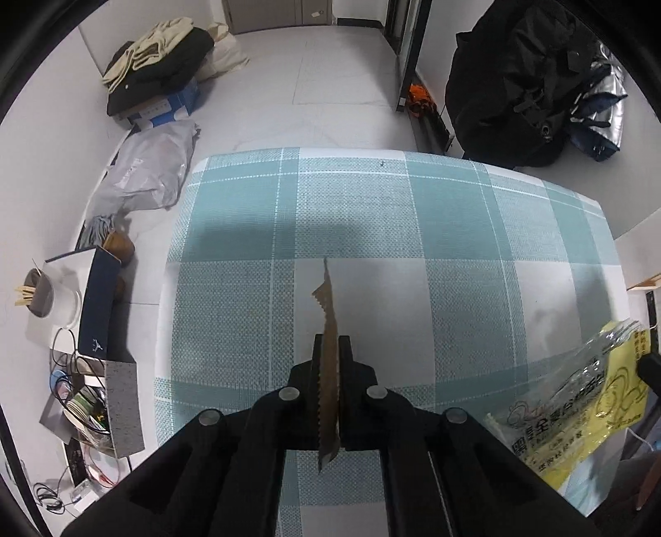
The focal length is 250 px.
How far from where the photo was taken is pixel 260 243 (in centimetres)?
14.0

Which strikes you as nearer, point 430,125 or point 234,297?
point 234,297

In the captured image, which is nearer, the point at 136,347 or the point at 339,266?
the point at 339,266

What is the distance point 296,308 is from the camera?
0.13 m

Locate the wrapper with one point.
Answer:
(578,396)

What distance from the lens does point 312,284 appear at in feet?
0.44

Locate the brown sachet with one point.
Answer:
[328, 326]

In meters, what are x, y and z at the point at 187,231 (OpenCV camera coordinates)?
(-0.090, -0.032, 0.142)

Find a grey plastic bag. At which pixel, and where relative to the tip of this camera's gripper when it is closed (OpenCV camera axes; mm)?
[144, 174], offset (-519, -338, 399)

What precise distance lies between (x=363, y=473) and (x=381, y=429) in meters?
0.07

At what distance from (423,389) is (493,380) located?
0.153 ft

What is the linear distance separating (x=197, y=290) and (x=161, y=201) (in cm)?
65.0

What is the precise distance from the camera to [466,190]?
0.15 metres

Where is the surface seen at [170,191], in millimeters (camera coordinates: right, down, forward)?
(-457, -260, 595)

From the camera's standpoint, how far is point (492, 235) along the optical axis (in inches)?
5.71

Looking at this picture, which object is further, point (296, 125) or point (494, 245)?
point (296, 125)

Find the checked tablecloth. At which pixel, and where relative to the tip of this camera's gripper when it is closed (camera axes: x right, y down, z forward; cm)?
(454,231), offset (7.9, -6.7, 1.4)

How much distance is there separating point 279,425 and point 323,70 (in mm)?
1327

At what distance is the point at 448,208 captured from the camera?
0.15 meters

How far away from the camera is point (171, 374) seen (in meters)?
0.12

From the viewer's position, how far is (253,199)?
0.488 ft
